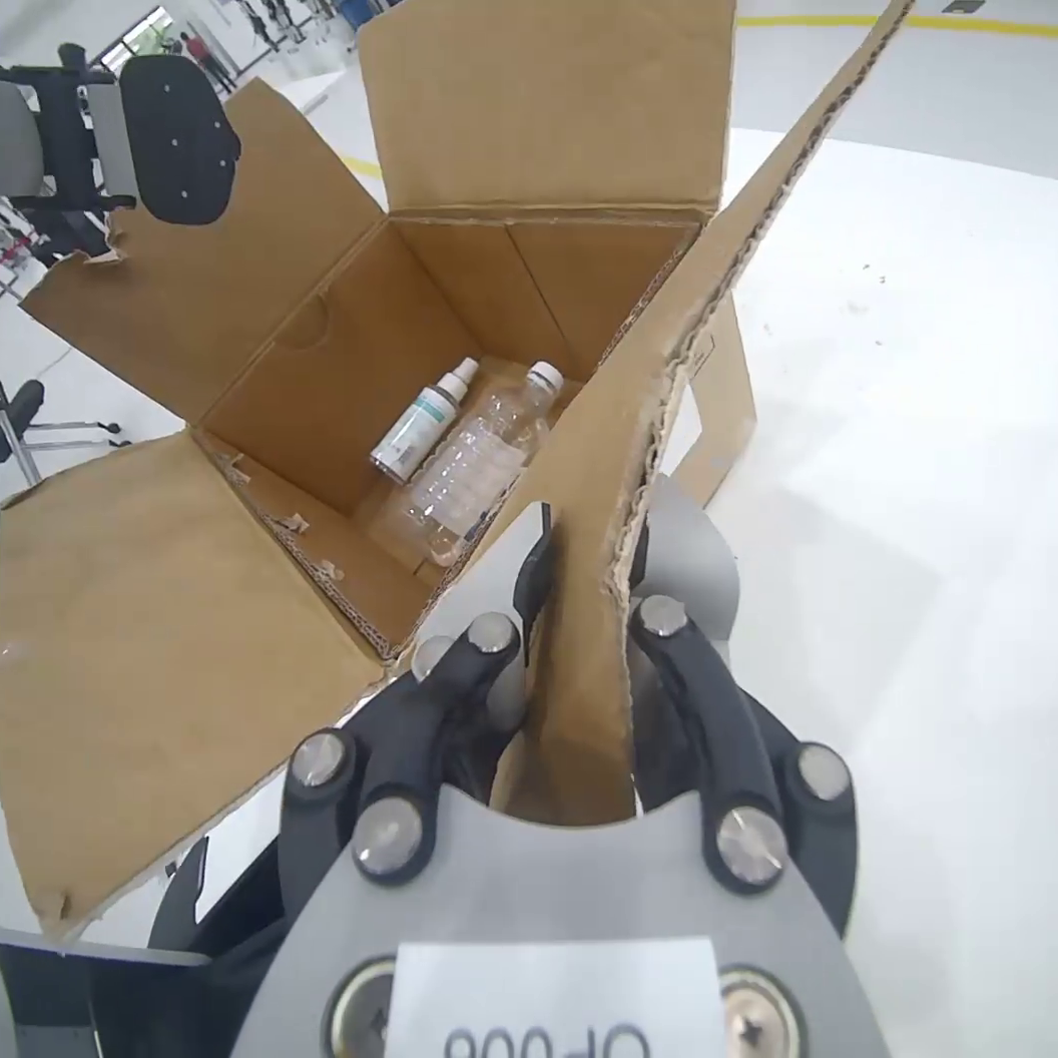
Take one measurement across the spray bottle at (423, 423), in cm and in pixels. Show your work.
Real size ~ 13.3 cm
Edges: (384, 472), (475, 361)
Size in pixels = sqrt((475 - 384)**2 + (472 - 361)**2) = 144 px
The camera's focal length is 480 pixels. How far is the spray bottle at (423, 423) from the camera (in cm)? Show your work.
Distance = focal length * real size / size in pixels = 480 * 13.3 / 144 = 44.3 cm
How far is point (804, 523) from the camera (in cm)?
29.7
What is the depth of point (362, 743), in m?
0.071
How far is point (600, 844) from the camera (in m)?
0.057
